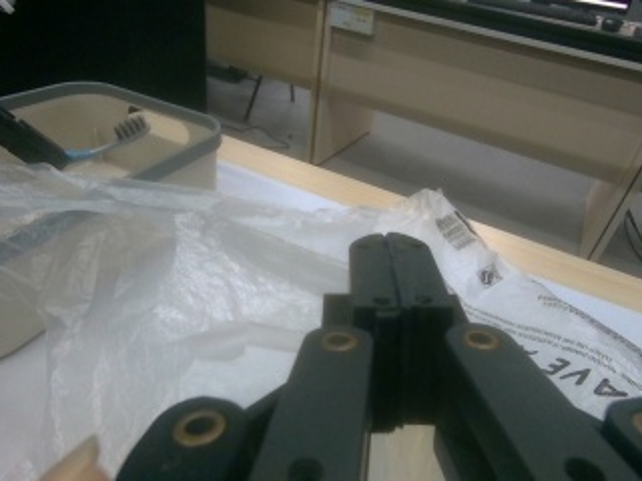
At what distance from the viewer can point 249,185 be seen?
19.75 inches

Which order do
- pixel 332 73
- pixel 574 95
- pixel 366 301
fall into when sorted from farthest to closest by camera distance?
pixel 332 73 → pixel 574 95 → pixel 366 301

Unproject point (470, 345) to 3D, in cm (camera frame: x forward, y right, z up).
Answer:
(6.8, 2.4, -1.7)

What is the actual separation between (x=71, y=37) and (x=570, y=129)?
4.848 feet

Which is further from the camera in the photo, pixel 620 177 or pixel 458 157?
pixel 458 157

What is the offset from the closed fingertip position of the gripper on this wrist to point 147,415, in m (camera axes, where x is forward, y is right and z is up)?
(0.148, -0.116, -0.096)

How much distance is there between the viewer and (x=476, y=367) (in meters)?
0.062

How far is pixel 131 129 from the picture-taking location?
0.439 metres

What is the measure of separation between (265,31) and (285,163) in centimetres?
142.3

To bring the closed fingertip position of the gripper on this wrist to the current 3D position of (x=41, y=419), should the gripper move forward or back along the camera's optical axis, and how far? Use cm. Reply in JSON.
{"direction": "forward", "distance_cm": 15.3}

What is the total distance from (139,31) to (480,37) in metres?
1.036

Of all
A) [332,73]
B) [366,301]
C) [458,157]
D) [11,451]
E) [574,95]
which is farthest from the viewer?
[458,157]

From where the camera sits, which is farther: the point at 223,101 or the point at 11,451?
the point at 223,101

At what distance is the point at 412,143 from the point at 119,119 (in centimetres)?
204.4

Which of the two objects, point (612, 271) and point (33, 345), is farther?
point (612, 271)

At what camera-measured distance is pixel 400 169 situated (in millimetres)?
2099

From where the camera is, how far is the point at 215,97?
101.05 inches

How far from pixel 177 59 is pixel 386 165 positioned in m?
1.084

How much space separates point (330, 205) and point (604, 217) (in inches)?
57.99

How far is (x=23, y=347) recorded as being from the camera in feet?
0.997

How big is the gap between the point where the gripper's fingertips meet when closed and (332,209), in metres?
0.365

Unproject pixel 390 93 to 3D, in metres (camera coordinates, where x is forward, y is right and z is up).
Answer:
(1.659, 0.267, 0.565)

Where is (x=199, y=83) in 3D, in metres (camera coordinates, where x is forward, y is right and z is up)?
(1.499, -0.407, 0.533)

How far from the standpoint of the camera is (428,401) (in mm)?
80

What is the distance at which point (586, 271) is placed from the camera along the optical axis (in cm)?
45.7

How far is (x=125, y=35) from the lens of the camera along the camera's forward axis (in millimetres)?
1208

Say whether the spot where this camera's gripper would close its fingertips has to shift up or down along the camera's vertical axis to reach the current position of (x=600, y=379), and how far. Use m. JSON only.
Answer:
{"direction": "down", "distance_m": 0.069}
